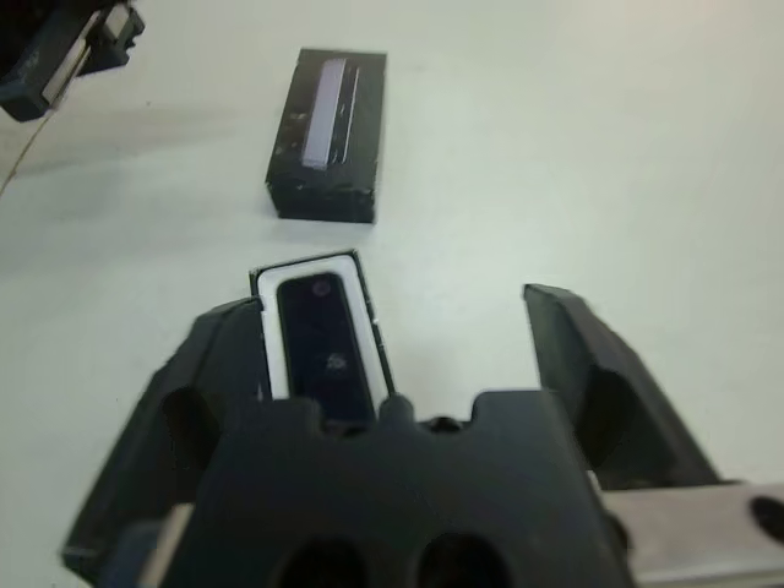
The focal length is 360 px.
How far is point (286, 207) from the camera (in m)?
0.187
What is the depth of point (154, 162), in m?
0.205
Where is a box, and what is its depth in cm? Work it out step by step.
Position in the image: (325, 152)
Opposite edges: (278, 132), (379, 139)
Span in the image = √((379 - 278)² + (139 - 132)²) = 101 px
True span ≈ 5.2 cm
Depth = focal length × true span / span in the image = 360 × 5.2 / 101 = 18.5 cm
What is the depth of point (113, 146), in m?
0.208
